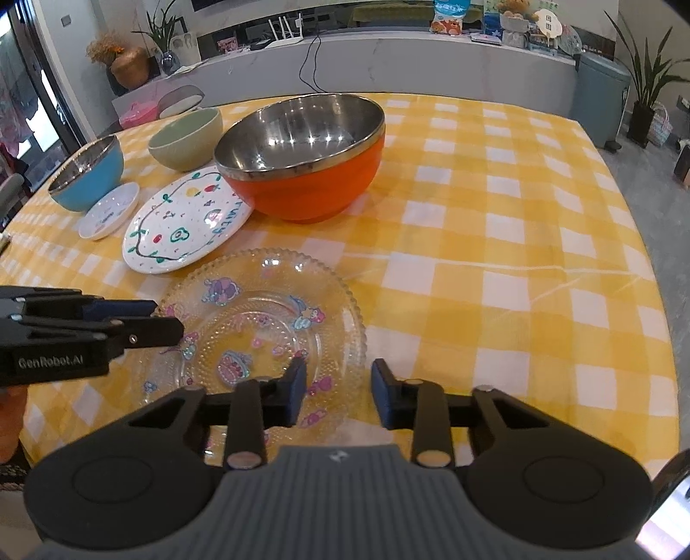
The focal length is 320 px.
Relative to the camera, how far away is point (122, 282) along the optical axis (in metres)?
0.25

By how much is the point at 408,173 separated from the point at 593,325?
0.645ft

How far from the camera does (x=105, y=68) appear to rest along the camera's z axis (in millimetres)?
1622

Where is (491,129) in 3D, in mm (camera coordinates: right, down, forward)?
(173, -181, 309)

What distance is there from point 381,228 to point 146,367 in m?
0.19

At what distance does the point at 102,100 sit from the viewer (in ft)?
5.80

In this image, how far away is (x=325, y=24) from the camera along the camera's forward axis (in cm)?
128.5

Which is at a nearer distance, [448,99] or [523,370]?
[523,370]

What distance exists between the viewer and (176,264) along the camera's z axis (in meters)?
0.22

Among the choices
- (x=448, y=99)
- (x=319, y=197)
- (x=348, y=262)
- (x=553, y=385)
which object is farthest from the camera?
(x=448, y=99)

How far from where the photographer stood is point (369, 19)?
121.5 centimetres

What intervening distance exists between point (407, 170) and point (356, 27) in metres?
1.58

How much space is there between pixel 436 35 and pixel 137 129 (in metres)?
1.34

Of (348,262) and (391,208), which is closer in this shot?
(348,262)

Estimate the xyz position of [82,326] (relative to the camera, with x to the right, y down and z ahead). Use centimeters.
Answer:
(-12.7, 1.9, 12.2)

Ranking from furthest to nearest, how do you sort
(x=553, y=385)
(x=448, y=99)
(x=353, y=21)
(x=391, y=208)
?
(x=353, y=21) → (x=448, y=99) → (x=391, y=208) → (x=553, y=385)

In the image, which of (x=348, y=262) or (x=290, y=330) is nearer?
(x=290, y=330)

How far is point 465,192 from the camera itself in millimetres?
248

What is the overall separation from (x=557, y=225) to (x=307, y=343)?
21.1 cm

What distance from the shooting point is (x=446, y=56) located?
3.616 ft

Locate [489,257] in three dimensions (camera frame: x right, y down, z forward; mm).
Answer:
(102, -21, 205)

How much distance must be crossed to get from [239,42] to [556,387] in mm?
2194

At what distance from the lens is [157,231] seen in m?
0.27
